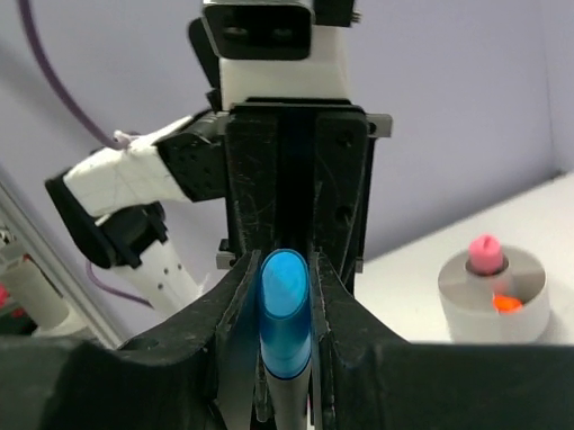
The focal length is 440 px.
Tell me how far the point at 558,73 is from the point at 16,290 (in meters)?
1.32

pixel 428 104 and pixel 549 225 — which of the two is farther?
pixel 428 104

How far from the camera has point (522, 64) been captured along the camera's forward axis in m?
0.84

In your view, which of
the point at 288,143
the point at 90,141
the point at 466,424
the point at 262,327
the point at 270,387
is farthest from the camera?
the point at 90,141

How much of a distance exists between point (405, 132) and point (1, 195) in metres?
0.72

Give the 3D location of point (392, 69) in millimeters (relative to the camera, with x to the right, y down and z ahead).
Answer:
(193, -267, 797)

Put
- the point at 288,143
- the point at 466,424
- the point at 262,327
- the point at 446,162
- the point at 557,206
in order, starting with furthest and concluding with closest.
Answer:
the point at 446,162
the point at 557,206
the point at 288,143
the point at 262,327
the point at 466,424

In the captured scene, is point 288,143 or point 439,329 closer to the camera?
point 288,143

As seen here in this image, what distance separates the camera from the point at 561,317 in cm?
61.8

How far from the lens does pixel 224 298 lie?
10.2 cm

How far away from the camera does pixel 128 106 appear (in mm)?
735

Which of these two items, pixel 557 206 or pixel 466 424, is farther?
pixel 557 206

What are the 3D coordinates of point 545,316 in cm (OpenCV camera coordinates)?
(36.2, 14.3, 60.5)

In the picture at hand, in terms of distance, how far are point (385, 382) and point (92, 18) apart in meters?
0.77

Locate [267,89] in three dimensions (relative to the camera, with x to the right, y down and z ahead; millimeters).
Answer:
(-9, -55, 192)

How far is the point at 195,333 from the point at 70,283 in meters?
0.86

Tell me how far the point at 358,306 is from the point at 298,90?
4.73 inches

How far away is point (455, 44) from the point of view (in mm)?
800

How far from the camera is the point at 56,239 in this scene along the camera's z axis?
0.81m

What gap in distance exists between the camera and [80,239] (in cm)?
49.3

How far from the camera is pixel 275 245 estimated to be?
0.621 feet

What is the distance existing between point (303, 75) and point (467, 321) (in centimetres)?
53.3

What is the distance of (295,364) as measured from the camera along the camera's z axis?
0.14 m
